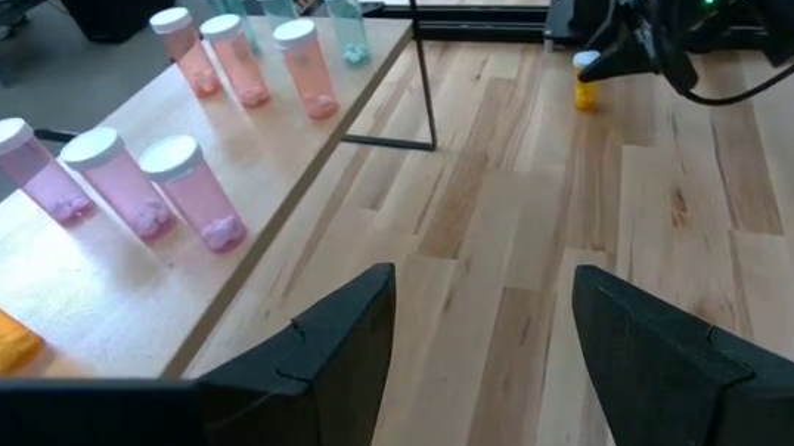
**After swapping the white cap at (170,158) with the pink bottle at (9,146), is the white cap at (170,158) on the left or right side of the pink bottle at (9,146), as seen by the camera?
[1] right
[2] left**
[2]

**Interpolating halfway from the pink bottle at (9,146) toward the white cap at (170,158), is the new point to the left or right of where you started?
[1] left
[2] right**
[2]

